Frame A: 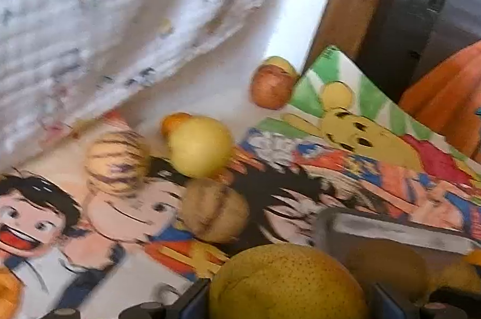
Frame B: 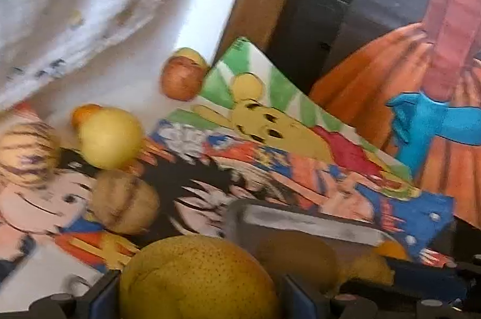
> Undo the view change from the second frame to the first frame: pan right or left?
right
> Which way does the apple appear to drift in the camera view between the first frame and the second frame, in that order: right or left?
left
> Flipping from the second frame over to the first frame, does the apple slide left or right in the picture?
right
